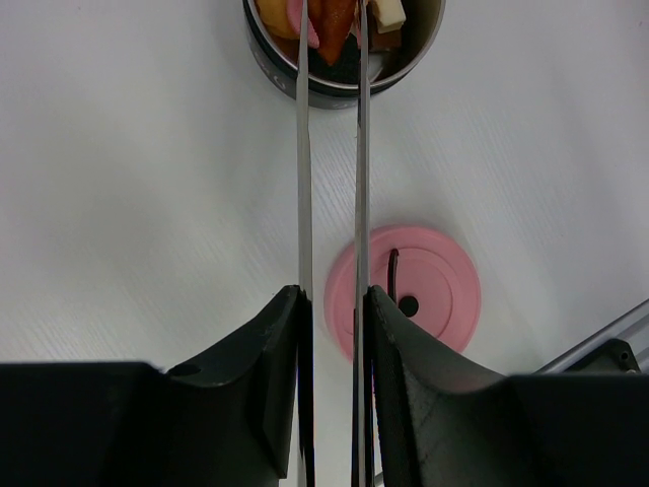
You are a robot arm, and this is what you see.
Point (168, 30) appears at a camera distance of twenty-six centimetres.
By my estimate, point (633, 309) is thirty-six centimetres from the camera.
Point (399, 48) appears at a camera distance of twenty-seven centimetres.
Point (592, 335) appears at a camera distance of thirty-six centimetres.
Point (231, 168) sits twenty-eight centimetres from the camera.
By my estimate, point (271, 172) is twenty-nine centimetres from the camera.
